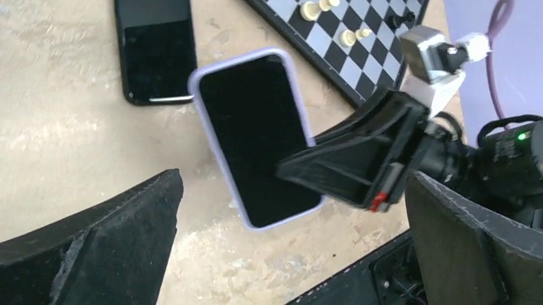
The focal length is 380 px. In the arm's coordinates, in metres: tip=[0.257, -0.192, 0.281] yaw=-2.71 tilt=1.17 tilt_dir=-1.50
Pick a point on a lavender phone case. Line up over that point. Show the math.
Lavender phone case: at (195, 87)
Going straight down, the gripper lands at: (115, 181)
Error right in the image ≈ 0.013 m
Error up in the image ≈ 0.064 m
Image right, in the arm's axes = (cos(yaw), sin(yaw)) = (cos(-2.71), sin(-2.71)) = (-0.908, -0.418)
Image up, in the arm's axes = (-sin(yaw), cos(yaw)) = (0.418, -0.908)
Move = error right × image right + error up × image up = 0.013 × (-0.908, -0.418) + 0.064 × (0.418, -0.908) = (0.015, -0.064) m
Target = tip + move = (0.257, -0.192) + (0.015, -0.064) = (0.272, -0.256) m
Length of the move = √(0.015² + (-0.064)²) = 0.066 m
Lined up already (within 0.02 m)? 0.066 ≥ 0.02, so no
